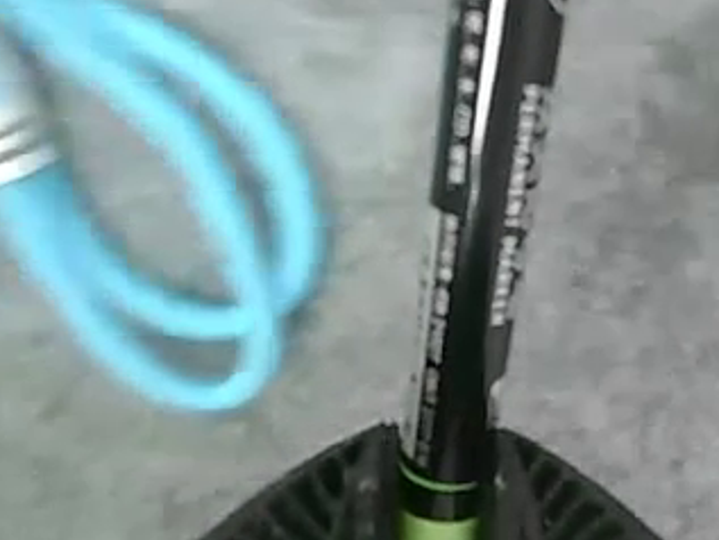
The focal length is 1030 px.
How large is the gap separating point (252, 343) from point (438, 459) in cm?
6.9

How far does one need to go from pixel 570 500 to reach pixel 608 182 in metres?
0.08

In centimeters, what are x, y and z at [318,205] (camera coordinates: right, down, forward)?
(-0.7, -1.1, 18.0)

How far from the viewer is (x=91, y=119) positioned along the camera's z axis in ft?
0.58

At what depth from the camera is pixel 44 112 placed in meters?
0.18

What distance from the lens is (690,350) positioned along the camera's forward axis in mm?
187

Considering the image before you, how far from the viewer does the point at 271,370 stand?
18.9 centimetres

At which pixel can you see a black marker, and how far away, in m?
(486, 164), 0.103 m

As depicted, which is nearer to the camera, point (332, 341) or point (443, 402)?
point (443, 402)

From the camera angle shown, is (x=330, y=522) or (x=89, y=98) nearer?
(x=330, y=522)

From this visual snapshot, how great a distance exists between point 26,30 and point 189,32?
0.99 inches

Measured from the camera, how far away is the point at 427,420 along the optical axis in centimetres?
12.0

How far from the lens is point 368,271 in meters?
0.18

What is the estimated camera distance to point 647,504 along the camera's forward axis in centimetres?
19.7

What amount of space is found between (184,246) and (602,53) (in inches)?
3.11

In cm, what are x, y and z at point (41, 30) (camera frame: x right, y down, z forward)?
(-5.0, -3.8, 17.2)

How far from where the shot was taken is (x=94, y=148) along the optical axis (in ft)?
0.59

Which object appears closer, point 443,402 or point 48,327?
point 443,402
